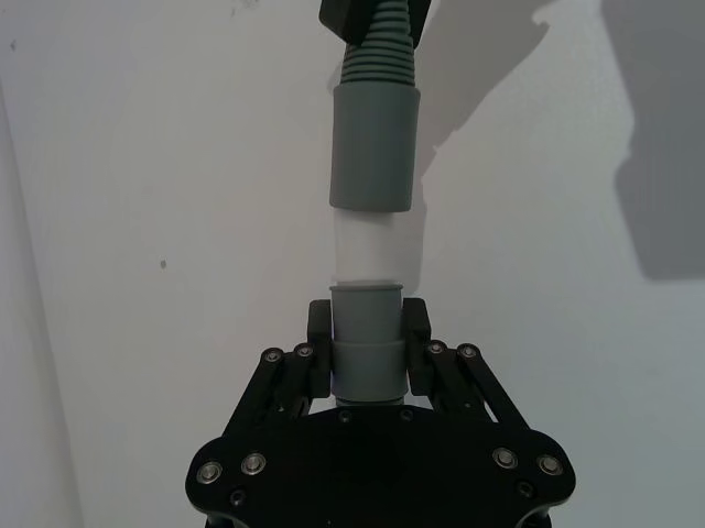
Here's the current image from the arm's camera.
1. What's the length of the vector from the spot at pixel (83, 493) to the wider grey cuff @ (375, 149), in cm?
32.7
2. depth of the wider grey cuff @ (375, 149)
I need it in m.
0.158
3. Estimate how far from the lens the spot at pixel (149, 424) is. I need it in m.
0.292
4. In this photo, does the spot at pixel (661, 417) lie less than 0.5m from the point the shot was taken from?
yes
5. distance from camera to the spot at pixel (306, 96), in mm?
261
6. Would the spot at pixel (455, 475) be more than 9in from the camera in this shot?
no
